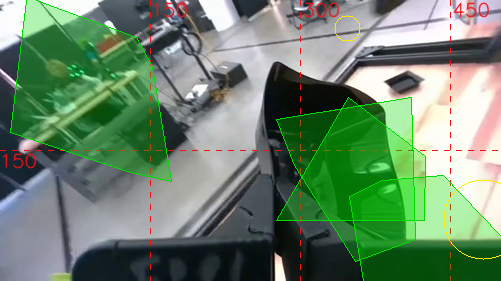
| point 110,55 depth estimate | 3.31m |
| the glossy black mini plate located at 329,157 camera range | 0.16m |
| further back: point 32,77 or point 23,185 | Point 23,185 |
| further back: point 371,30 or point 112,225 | Point 371,30 |
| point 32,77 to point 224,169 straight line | 2.84m |
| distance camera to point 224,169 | 2.15m |
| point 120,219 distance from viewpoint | 2.24m |
